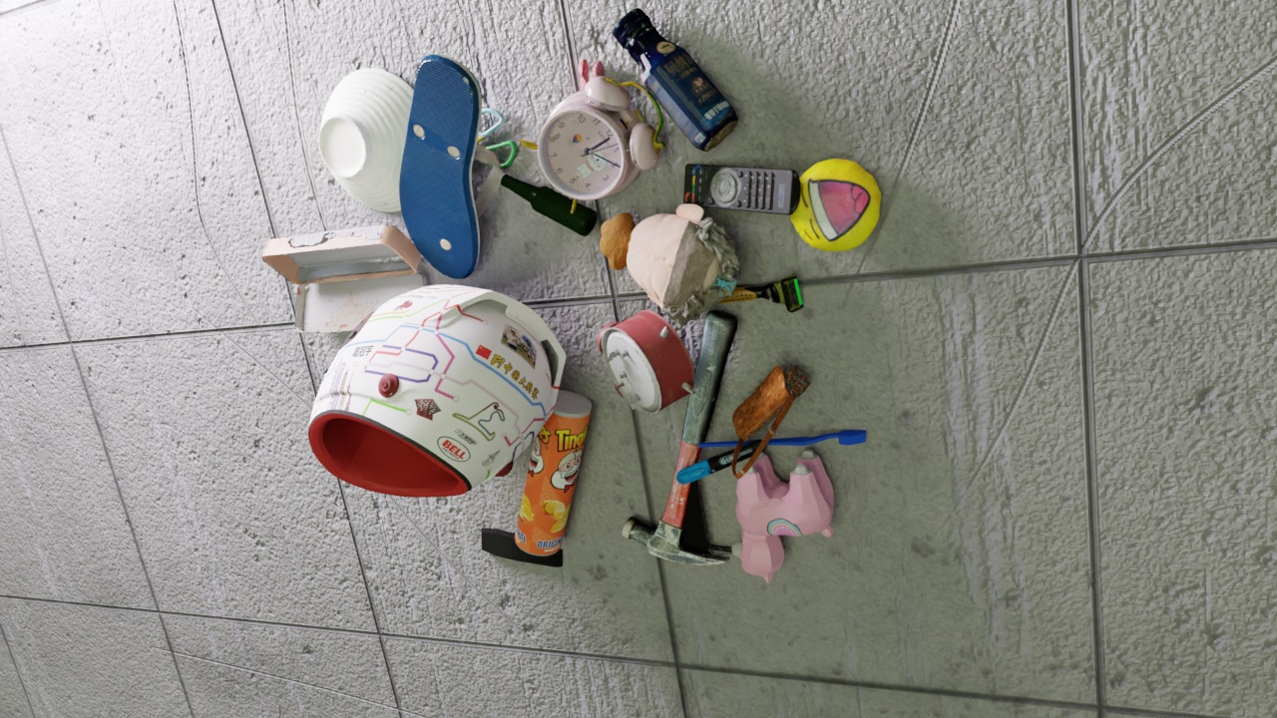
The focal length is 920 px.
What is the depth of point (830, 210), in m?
0.915
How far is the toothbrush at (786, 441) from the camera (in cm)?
103.1
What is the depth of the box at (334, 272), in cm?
119.0
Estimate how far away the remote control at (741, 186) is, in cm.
96.4
